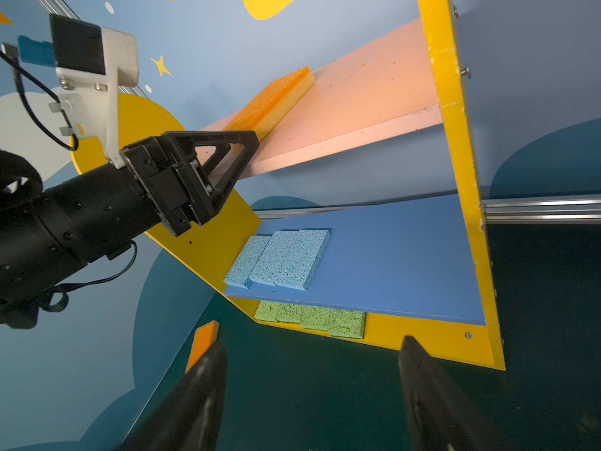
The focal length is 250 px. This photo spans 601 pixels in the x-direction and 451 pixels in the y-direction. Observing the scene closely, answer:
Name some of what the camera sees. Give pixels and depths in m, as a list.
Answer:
- blue sponges [281, 258]: 0.525 m
- green sponges [312, 318]: 0.555 m
- blue board [393, 266]: 0.394 m

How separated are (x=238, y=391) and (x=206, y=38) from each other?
693 mm

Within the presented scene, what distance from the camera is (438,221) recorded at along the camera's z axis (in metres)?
0.398

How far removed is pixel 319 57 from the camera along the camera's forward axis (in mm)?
410

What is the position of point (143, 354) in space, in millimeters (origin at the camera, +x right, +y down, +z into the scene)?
(-447, 343, 765)

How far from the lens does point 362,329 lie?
48.8 centimetres

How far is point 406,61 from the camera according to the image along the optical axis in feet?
0.661

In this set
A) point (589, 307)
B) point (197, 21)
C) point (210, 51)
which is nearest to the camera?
point (589, 307)

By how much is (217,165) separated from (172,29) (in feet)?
1.484

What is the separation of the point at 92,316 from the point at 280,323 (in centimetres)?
48.7

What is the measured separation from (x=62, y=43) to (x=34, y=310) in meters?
0.173

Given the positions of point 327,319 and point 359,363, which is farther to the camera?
point 327,319

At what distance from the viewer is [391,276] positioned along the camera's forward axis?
1.265 feet

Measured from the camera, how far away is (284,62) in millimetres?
445

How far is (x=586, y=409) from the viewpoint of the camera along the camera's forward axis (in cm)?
30.7

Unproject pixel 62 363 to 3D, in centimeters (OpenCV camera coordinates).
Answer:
(-56.5, 30.6, 64.6)

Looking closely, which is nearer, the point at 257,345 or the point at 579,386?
the point at 579,386

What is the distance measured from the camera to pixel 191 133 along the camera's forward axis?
0.195 meters
